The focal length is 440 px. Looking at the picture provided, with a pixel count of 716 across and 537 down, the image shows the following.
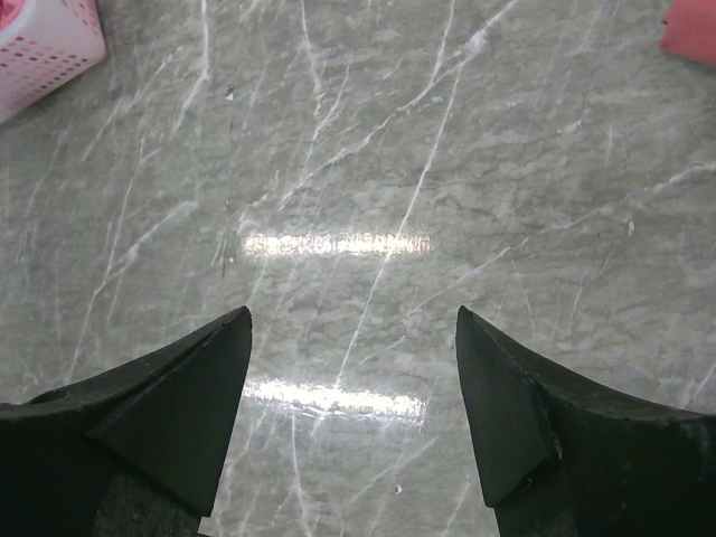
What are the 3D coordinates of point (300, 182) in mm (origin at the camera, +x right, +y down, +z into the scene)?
(-59, -74, 392)

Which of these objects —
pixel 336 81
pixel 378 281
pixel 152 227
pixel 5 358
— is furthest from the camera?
pixel 5 358

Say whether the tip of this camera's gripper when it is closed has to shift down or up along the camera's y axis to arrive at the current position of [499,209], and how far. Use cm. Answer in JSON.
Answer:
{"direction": "up", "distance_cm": 6.2}

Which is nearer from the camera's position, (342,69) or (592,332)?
(592,332)

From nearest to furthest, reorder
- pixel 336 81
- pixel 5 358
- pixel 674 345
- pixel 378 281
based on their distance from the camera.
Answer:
1. pixel 674 345
2. pixel 378 281
3. pixel 336 81
4. pixel 5 358

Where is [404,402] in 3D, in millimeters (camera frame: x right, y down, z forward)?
(30, 108, 349)

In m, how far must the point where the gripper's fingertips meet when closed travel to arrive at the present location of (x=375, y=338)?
0.215

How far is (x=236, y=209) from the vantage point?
0.411 meters

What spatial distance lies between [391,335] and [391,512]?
14.1 cm

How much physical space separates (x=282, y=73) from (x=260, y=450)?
34.2 centimetres

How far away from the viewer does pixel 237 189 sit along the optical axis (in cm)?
41.2

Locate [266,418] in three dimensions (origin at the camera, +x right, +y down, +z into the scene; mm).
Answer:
(-88, 135, 387)

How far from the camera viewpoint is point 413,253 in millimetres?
354

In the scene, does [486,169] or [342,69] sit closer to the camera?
[486,169]

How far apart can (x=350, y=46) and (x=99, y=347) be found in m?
0.392

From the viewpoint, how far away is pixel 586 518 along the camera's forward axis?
6.6cm

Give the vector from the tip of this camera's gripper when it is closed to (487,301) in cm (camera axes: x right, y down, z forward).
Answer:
(9.7, 0.8, 18.5)

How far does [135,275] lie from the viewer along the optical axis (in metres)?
0.446

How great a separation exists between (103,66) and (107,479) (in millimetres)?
544

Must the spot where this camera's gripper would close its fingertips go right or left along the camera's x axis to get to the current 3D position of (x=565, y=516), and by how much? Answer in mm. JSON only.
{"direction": "right", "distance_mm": 38}

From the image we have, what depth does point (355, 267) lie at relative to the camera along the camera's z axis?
370 millimetres

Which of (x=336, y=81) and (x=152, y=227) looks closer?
(x=336, y=81)

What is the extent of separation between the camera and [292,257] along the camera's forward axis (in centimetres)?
38.9

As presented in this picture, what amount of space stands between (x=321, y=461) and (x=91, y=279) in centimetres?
31.3

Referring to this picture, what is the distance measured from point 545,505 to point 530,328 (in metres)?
0.261

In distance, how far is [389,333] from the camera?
14.03 inches

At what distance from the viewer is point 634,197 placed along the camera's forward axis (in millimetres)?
306
